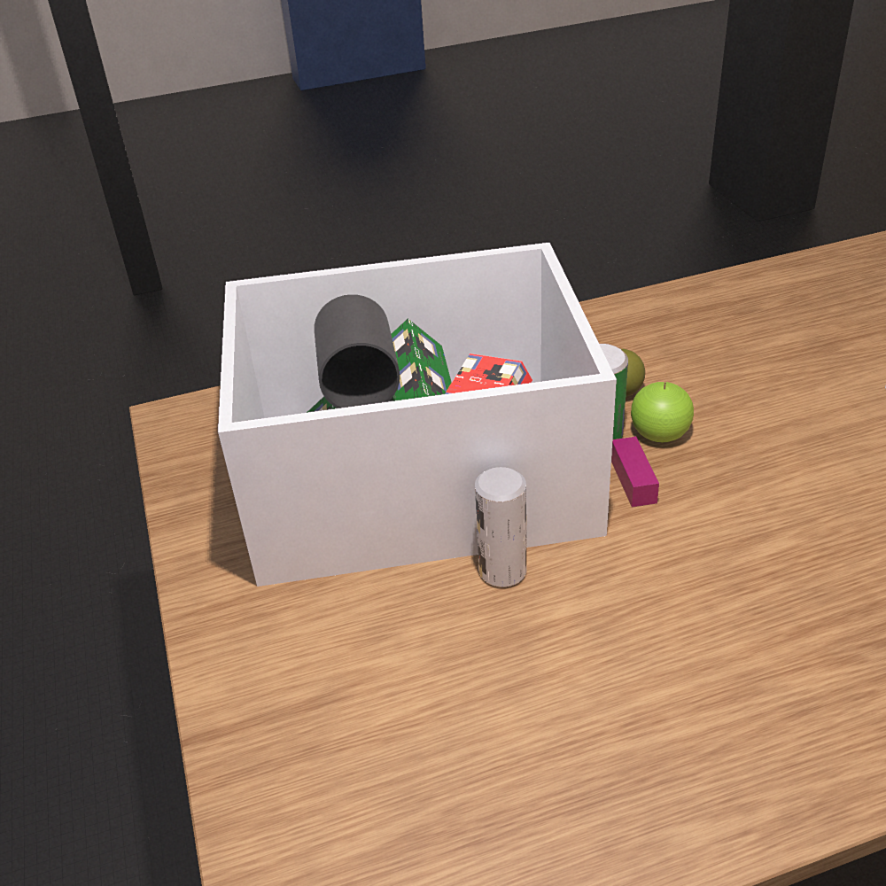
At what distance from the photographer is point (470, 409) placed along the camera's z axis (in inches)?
39.75

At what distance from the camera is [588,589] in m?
1.088

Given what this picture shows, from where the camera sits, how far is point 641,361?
4.345 feet

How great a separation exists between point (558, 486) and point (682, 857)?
0.396 metres

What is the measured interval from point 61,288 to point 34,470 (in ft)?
2.808

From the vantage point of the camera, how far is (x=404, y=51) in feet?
13.622

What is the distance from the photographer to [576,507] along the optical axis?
43.91 inches

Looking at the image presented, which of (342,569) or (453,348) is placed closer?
(342,569)

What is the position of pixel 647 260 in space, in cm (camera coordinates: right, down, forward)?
(58.4, -52.3, 286.5)

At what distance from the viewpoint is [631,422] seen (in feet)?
4.300

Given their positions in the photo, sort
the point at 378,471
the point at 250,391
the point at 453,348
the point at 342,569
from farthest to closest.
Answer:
the point at 453,348 → the point at 250,391 → the point at 342,569 → the point at 378,471

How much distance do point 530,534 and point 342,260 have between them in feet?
6.526

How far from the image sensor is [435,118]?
3.796 meters

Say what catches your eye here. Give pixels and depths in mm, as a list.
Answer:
- can (501, 526): 1036 mm
- block (634, 471): 1185 mm

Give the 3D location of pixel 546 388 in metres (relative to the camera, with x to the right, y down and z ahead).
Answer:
(0.104, -0.055, 1.007)

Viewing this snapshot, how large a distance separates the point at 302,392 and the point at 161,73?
3.310 m

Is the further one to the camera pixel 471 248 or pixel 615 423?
pixel 471 248

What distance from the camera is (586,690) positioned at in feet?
3.234
